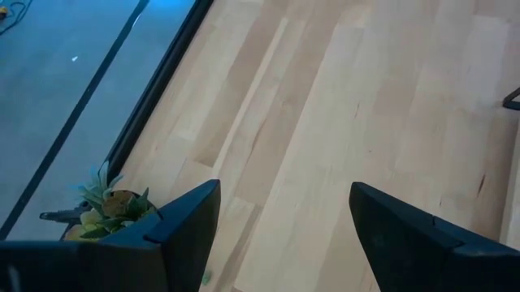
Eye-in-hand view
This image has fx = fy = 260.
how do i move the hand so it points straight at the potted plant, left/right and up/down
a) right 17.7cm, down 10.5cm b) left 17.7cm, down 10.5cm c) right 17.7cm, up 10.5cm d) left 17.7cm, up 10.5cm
b) left 17.7cm, down 10.5cm
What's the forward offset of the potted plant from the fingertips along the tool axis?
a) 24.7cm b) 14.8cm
b) 14.8cm
